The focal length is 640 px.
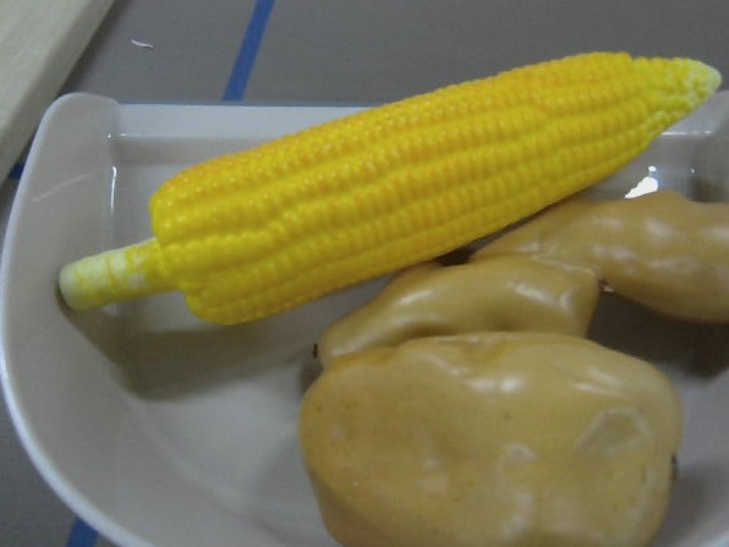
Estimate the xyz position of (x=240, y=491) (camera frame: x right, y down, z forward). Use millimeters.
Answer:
(-37, 64, 188)

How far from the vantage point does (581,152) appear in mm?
194

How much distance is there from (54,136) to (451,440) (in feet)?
0.542

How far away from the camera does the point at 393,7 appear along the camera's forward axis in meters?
0.333

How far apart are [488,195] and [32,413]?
0.138m

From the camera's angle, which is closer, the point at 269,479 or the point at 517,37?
the point at 269,479

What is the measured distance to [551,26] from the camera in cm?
31.6

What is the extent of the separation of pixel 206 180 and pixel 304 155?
0.029 m

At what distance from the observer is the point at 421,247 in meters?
0.190

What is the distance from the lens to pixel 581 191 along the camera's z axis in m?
0.218

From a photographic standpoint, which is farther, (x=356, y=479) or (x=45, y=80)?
(x=45, y=80)

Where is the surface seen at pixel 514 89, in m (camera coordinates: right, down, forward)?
(0.045, -0.055, 0.192)

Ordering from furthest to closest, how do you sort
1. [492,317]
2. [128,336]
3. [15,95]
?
[15,95] > [128,336] > [492,317]

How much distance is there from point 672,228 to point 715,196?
48 mm

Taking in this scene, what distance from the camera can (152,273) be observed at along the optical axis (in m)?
0.185

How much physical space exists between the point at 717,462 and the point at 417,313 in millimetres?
91

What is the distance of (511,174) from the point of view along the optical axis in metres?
0.189

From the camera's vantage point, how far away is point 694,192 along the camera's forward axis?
0.224 metres

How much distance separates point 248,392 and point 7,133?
0.182 meters

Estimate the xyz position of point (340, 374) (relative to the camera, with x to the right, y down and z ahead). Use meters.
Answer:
(-0.006, 0.024, 0.153)

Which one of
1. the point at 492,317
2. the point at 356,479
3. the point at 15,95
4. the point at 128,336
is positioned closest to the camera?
the point at 356,479

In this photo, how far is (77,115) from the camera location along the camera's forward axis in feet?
0.744
